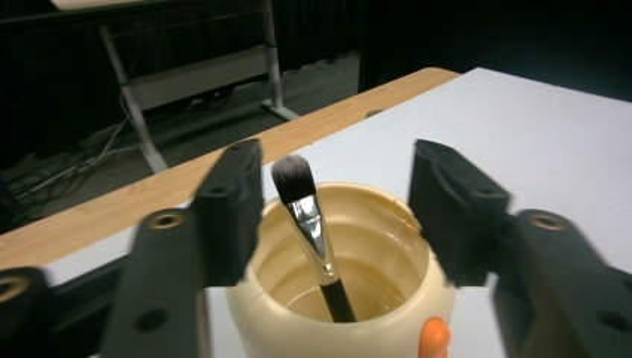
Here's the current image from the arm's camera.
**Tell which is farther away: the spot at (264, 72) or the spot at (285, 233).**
the spot at (264, 72)

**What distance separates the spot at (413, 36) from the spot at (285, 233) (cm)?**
123 cm

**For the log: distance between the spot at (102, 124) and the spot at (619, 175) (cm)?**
199 cm

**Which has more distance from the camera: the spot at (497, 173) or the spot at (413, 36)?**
the spot at (413, 36)

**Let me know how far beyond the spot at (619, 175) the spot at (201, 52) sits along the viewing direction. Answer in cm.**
138 cm

